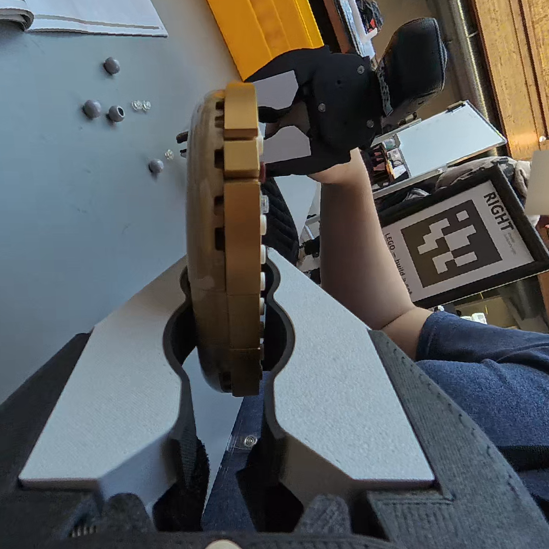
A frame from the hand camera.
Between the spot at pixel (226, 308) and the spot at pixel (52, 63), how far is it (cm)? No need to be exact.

21 centimeters.

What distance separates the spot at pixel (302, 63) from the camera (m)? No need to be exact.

0.31 meters.

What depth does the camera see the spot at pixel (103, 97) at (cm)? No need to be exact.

25 centimeters.

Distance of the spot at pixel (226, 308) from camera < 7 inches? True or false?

True.

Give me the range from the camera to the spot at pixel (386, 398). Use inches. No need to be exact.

3 inches.

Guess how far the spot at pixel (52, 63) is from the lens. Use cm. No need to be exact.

22 centimeters.

